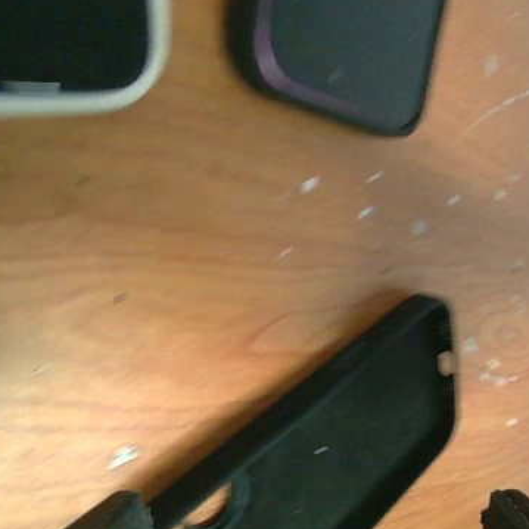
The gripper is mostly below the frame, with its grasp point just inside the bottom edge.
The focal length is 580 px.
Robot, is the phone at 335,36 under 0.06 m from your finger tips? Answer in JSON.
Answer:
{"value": false}
